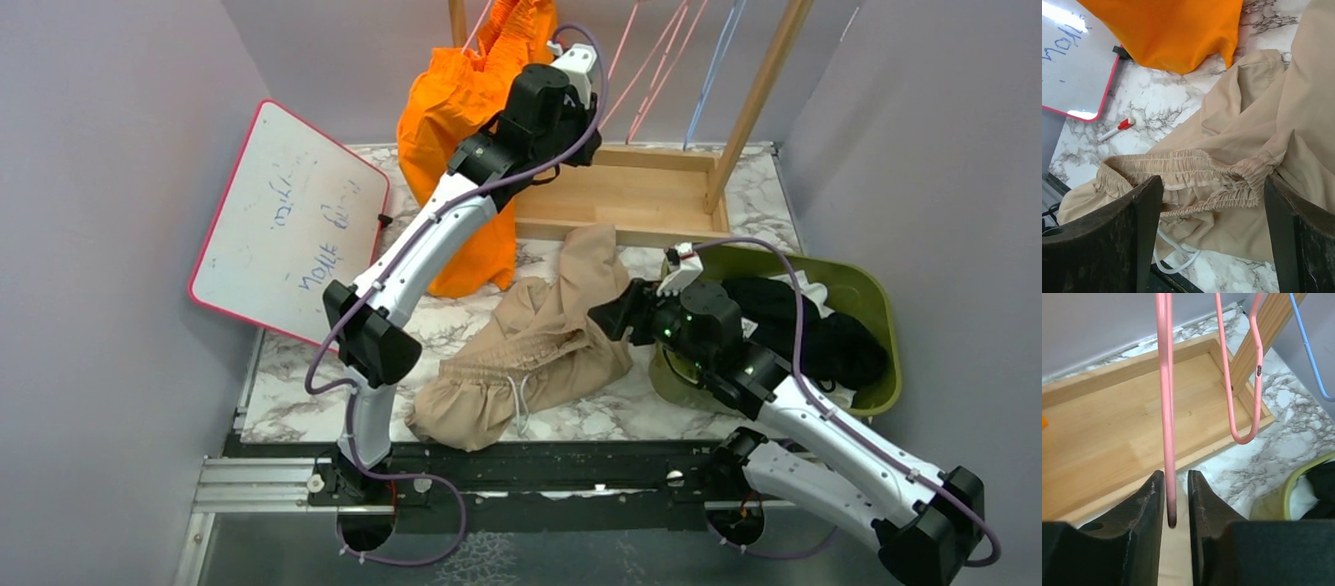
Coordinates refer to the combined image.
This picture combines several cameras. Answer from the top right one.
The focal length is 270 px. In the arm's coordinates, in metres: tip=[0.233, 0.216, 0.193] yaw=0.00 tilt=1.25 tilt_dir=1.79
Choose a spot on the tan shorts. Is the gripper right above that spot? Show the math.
Tan shorts: at (1329, 122)
Spot straight below the gripper: (1309, 205)
Error right in the picture: about 0.040 m
Error up in the picture: about 0.076 m
Picture right, in the arm's axes = (cos(yaw), sin(yaw)) = (cos(0.00), sin(0.00)) = (1.000, 0.000)
Picture up, in the arm's axes = (-sin(yaw), cos(yaw)) = (0.000, 1.000)
Move = error right * picture right + error up * picture up = 0.040 * (1.000, 0.000) + 0.076 * (0.000, 1.000) = (0.040, 0.076) m
New position = tip + move = (0.233, 0.216) + (0.040, 0.076) = (0.273, 0.292) m
Length of the move = sqrt(0.040^2 + 0.076^2) = 0.086 m
Lined up (within 0.02 m)? 0.086 >= 0.02, so no
